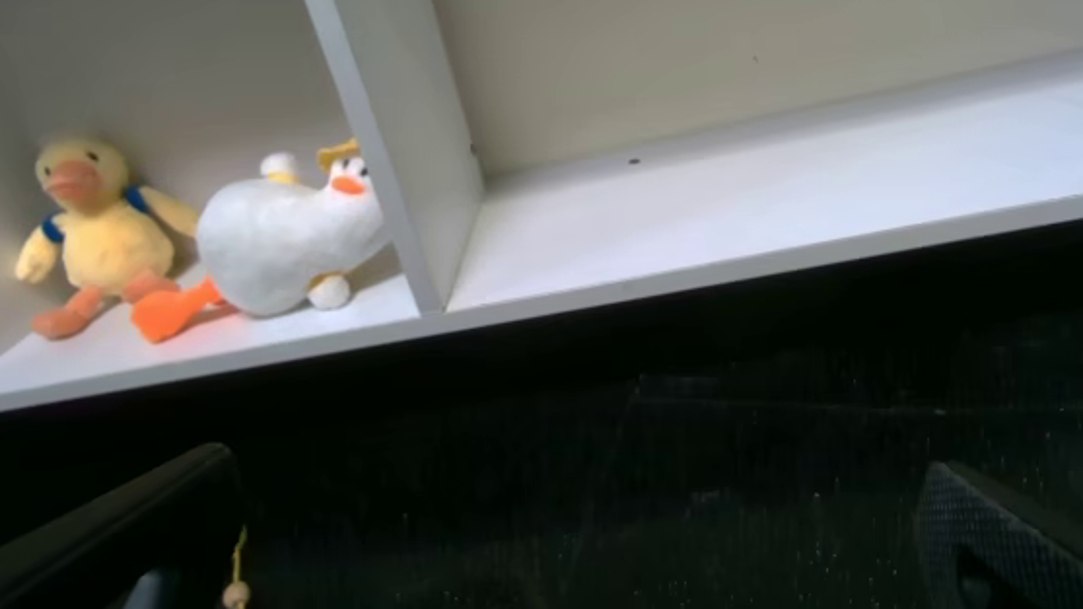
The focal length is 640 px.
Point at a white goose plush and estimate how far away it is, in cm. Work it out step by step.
Location: (280, 242)
Edges: (243, 182), (267, 314)
Size in the image = √((267 − 243)² + (314 − 182)²) = 134 px
Actual size ≈ 7.4 cm
Depth = focal length × actual size / size in the image = 640 × 7.4 / 134 = 35.3 cm
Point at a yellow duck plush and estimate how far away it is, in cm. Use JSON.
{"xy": [92, 232], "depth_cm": 41.7}
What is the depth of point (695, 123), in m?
0.487
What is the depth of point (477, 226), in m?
0.411
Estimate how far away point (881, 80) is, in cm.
47.3
